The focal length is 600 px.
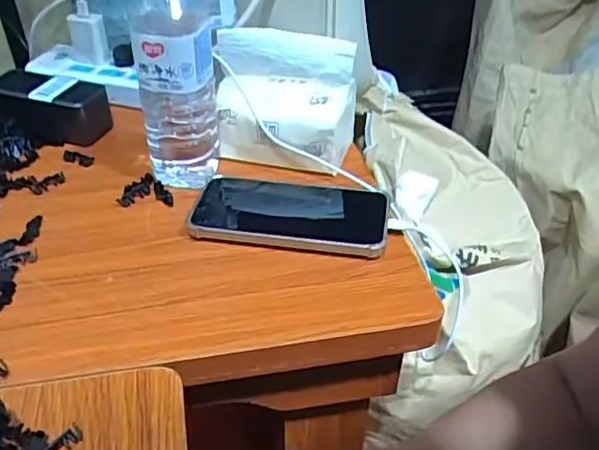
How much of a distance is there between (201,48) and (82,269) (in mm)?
205

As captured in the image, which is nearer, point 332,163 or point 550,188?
point 332,163

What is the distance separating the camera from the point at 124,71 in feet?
2.217

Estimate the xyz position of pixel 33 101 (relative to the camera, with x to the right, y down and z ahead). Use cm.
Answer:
(-27.3, -12.7, 60.4)

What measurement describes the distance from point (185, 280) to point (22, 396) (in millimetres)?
148

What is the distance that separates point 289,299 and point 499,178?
42.0 centimetres

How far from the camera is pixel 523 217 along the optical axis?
2.417 feet

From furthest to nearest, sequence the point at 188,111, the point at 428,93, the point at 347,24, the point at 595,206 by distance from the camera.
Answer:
1. the point at 428,93
2. the point at 595,206
3. the point at 347,24
4. the point at 188,111

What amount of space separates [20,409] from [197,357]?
0.392 feet

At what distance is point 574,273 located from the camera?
3.141ft

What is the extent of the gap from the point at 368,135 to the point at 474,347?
28.1cm

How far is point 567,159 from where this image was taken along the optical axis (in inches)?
36.22

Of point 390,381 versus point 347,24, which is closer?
point 390,381

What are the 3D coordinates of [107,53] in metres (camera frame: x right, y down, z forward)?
(-0.222, -0.197, 0.688)

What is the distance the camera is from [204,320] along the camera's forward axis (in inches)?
17.25

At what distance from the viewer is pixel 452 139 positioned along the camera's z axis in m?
0.793

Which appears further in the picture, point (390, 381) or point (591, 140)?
point (591, 140)

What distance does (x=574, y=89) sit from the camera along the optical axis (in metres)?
1.001

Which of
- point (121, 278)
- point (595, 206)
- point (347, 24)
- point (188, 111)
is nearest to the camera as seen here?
point (121, 278)

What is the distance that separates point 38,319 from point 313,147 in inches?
11.26

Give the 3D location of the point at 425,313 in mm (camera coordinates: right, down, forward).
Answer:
(93, 66, 448)

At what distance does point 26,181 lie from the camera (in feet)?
1.852

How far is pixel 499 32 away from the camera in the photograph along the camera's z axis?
47.30 inches
